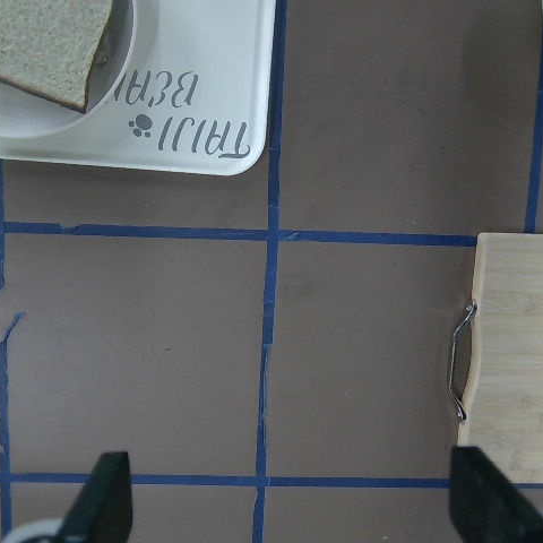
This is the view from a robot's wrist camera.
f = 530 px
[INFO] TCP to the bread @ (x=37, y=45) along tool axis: 0.27 m
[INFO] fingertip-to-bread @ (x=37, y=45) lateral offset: left: 0.18 m
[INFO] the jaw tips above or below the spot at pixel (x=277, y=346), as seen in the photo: below
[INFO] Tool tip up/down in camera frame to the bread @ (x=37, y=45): up
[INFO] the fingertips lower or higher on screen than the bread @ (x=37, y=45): lower
